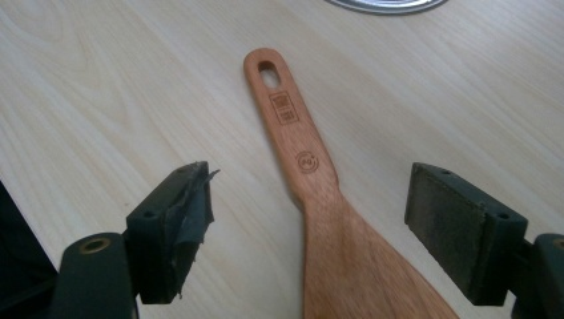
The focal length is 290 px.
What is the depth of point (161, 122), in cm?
15.8
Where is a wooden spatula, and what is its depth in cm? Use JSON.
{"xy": [363, 283], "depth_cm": 12.7}
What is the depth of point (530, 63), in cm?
19.1
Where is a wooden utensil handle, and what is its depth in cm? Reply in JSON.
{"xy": [306, 162], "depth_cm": 14.7}
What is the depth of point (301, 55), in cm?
18.2
